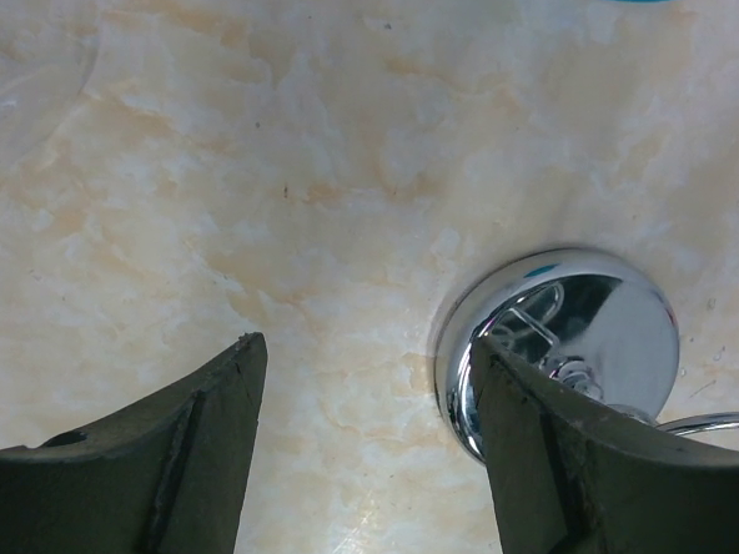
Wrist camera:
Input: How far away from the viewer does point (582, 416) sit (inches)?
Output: 3 in
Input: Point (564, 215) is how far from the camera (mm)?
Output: 269 mm
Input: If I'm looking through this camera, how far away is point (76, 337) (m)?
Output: 0.26 m
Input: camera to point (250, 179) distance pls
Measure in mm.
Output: 244 mm
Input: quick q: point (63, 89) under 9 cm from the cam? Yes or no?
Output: no
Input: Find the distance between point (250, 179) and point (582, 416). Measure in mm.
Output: 200 mm
